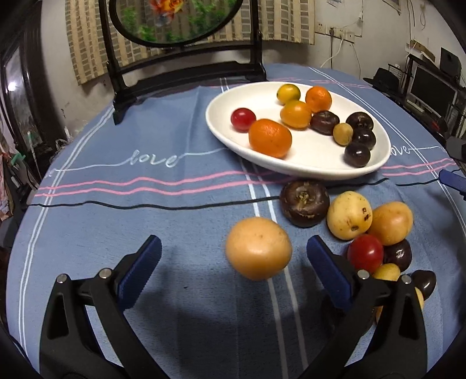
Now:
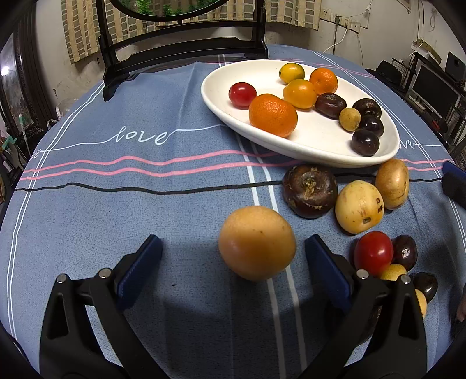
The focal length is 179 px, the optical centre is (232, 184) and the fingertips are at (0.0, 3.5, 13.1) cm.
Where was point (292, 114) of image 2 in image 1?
[286, 136]
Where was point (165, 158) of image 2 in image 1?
[176, 179]
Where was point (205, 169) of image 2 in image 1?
[212, 188]
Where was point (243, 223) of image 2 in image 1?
[246, 230]
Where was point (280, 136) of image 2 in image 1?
[276, 157]
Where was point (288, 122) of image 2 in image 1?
[283, 143]
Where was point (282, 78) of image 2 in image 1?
[280, 99]
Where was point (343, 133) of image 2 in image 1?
[336, 147]
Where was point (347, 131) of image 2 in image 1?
[340, 145]
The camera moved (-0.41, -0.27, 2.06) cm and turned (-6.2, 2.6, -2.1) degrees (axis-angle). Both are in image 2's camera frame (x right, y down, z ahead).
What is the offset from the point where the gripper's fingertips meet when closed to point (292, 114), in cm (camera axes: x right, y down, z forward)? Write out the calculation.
Match in image 1: (286, 136)
Lens distortion: too large to triangulate
Depth by eye ≈ 13.8 cm
Right of the camera ≈ 5.0 cm
Down from the camera ≈ -6.0 cm
From the fingertips = (right, down, depth) - fingertips = (5.0, -6.0, 13.8) - (0.0, 3.5, 13.1) = (5.0, -9.5, 0.7) cm
Would closing now pinch that exact spot? no
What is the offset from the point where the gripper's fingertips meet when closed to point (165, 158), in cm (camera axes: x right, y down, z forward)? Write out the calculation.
Match in image 1: (176, 179)
Lens distortion: small
Corrected for the turn = (176, 179) rotated by (6.2, -2.6, 2.1) degrees = (167, 157)
Parallax in x = 167 - 165 = 2 px, too small to triangulate
Depth by eye ≈ 15.4 cm
Right of the camera ≈ -6.2 cm
Down from the camera ≈ -2.4 cm
From the fingertips = (right, down, depth) - fingertips = (-6.2, -2.4, 15.4) - (0.0, 3.5, 13.1) = (-6.2, -5.9, 2.3) cm
Would closing now pinch that exact spot? no
